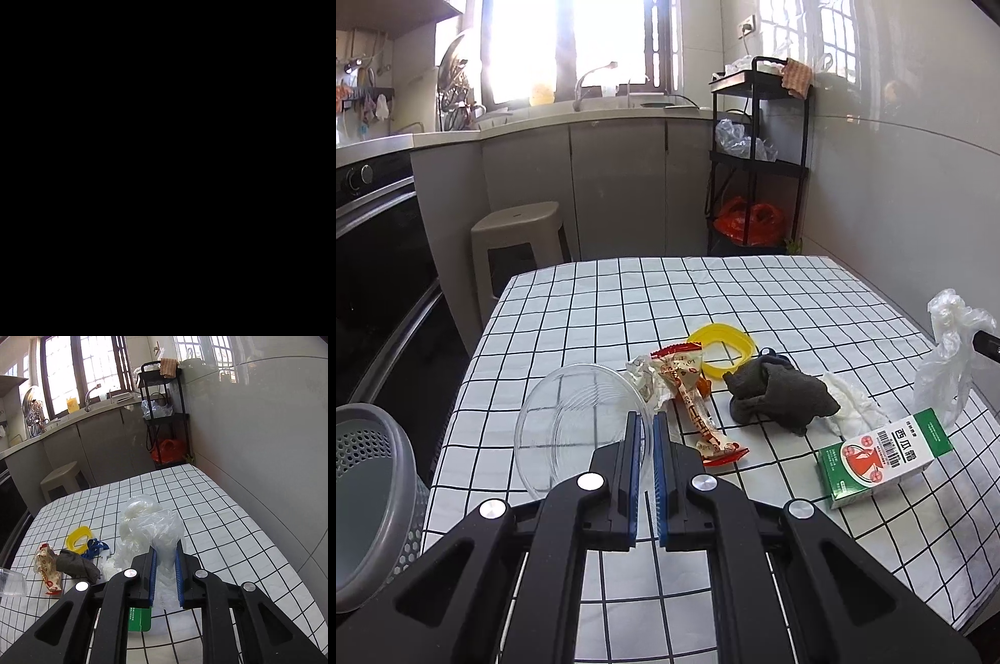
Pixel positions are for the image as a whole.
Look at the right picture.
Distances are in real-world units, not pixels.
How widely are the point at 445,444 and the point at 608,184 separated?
1.07m

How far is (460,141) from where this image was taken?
2.267ft

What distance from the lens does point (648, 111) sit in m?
0.92

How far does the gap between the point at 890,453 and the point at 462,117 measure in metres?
1.81

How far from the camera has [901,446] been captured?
0.689 feet

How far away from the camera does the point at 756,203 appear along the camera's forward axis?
0.88m

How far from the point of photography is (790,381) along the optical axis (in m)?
0.24

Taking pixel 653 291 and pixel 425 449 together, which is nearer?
pixel 653 291

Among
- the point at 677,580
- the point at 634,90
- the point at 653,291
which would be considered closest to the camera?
the point at 677,580

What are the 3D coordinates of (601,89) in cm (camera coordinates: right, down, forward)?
(-32.7, -131.5, 128.8)

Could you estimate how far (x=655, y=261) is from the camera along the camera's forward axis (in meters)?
0.56

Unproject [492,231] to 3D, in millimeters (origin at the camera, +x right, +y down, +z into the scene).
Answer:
(-517, -304, 787)

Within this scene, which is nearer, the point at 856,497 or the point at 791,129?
the point at 856,497

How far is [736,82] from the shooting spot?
26.45 inches

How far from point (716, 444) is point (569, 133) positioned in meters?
1.13

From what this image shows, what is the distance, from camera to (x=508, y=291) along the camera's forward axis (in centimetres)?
48.8

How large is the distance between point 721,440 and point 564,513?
0.20 m
